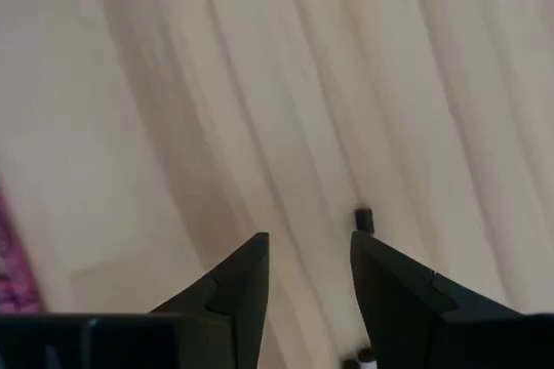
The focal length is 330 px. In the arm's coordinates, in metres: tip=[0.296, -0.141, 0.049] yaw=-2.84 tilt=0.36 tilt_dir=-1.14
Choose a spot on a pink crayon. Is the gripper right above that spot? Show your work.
Pink crayon: at (13, 288)
Spot straight below the gripper: (308, 224)
Gap right in the picture ~ -0.147 m
Gap up in the picture ~ -0.033 m
Picture right, in the arm's axes = (cos(yaw), sin(yaw)) = (cos(-2.84), sin(-2.84)) = (-0.955, -0.297)
Picture up, in the arm's axes = (-sin(yaw), cos(yaw)) = (0.297, -0.955)
Move = gap right * picture right + gap up * picture up = -0.147 * (-0.955, -0.297) + (-0.033) * (0.297, -0.955) = (0.131, 0.075) m
Goal = tip + move = (0.296, -0.141) + (0.131, 0.075) = (0.427, -0.066) m
Distance to move = sqrt(0.131**2 + 0.075**2) = 0.151 m
Lined up (within 0.02 m)? 0.151 >= 0.02, so no
